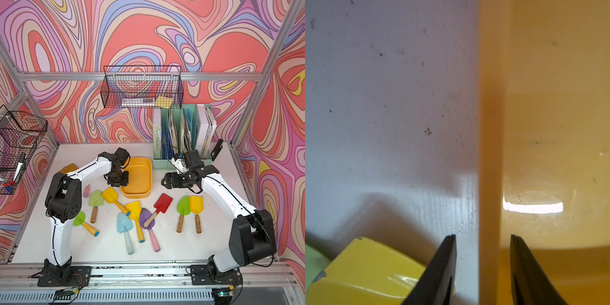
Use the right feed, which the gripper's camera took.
How much should the hand move up or down, in its own frame, to line up with the yellow blade near [364, 269]? No need to be exact.
Down by 3 centimetres
Does the yellow blade near [364, 269] appear on the left or right relative to the tool tip?
Left
